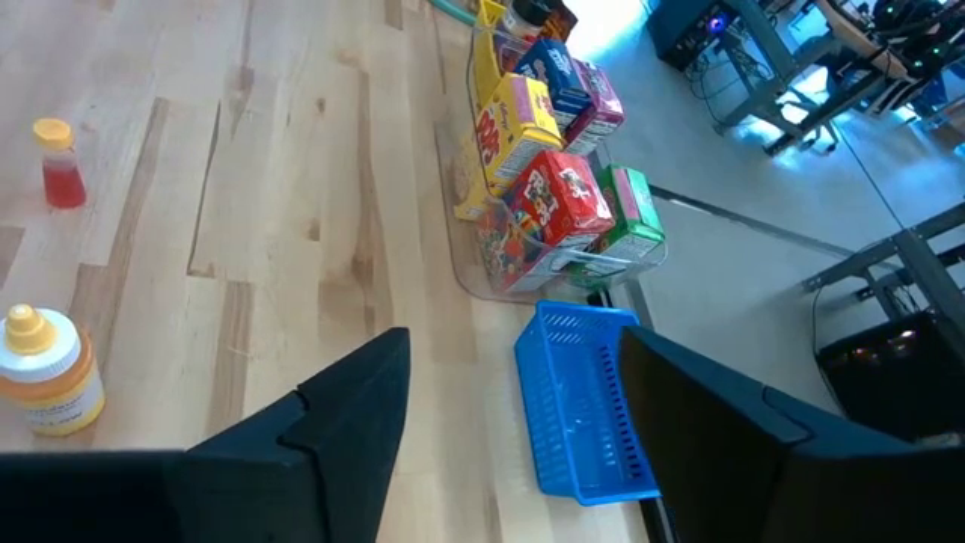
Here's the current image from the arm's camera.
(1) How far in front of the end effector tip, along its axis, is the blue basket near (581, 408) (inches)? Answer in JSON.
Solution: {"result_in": 10.6}
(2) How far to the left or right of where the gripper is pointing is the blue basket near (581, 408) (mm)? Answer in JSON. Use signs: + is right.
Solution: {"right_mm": 79}
